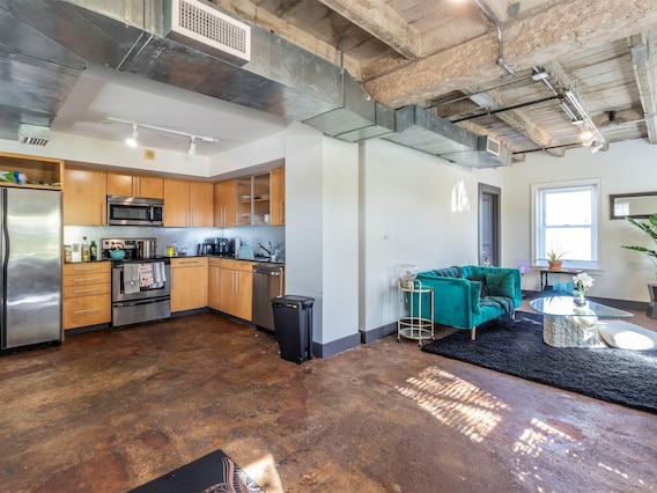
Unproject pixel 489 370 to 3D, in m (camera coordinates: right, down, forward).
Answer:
(1.61, 1.24, 3.63)

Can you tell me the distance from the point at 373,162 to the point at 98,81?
295 centimetres

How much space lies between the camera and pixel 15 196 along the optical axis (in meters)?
3.88

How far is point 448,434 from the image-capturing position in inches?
97.3

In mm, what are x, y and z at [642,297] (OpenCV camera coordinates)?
(5467, 896, 6453)

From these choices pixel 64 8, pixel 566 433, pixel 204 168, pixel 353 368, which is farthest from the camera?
pixel 204 168

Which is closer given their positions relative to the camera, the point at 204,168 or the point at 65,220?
the point at 65,220

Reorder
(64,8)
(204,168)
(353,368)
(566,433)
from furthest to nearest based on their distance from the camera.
(204,168) > (353,368) > (566,433) > (64,8)

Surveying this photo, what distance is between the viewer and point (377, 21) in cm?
266

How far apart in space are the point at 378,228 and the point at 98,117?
3.47m

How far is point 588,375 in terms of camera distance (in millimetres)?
3455

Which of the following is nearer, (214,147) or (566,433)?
(566,433)

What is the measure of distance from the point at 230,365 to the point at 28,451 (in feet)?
5.68

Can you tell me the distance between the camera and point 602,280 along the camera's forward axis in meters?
6.80

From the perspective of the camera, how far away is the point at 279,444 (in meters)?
2.30

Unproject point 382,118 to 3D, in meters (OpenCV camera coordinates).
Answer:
(0.54, -1.29, 3.62)

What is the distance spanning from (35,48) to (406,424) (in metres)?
3.37

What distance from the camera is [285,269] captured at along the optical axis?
445cm

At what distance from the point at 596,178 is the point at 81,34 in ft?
26.3

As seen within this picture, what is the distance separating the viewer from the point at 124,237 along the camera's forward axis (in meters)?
5.63

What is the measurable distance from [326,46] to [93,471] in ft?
11.9

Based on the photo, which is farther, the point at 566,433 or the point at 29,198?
the point at 29,198

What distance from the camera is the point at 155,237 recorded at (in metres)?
5.97
